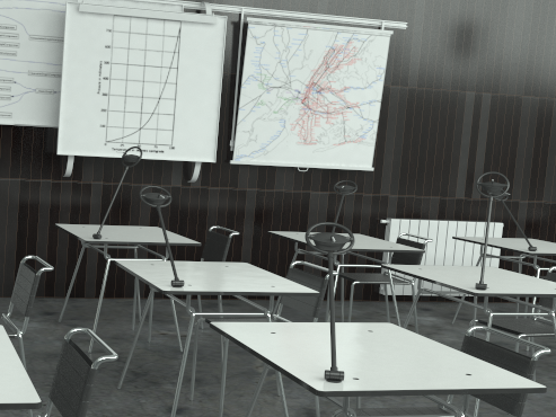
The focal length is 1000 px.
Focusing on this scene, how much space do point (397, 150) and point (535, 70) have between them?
1420 millimetres

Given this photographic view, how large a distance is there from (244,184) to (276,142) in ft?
1.34

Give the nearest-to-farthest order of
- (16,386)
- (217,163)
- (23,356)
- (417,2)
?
1. (16,386)
2. (23,356)
3. (217,163)
4. (417,2)

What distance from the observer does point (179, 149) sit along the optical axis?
7319 millimetres

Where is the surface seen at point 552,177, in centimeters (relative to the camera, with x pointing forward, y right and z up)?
(884, 231, 26)

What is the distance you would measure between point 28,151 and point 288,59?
2.08 m

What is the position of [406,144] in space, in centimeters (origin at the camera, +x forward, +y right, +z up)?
(828, 103, 52)

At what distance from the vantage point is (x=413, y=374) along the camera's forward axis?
9.54 feet

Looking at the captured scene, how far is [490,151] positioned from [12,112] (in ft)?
13.0

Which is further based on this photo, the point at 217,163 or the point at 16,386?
the point at 217,163

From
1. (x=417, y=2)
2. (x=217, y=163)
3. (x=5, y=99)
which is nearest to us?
(x=5, y=99)

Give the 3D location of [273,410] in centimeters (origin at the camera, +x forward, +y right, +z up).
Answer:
(480, -2, -97)

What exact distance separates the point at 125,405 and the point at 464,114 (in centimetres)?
472

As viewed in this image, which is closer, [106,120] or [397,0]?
[106,120]

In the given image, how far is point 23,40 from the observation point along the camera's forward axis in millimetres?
6992

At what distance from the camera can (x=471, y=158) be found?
852cm

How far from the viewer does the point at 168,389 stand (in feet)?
16.4

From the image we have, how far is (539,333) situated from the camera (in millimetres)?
5146

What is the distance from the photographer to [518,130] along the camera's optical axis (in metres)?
8.66

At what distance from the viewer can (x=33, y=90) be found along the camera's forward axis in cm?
705

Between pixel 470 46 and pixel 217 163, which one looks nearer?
pixel 217 163

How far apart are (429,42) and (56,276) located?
3.53 meters

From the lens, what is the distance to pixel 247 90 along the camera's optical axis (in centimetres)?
759
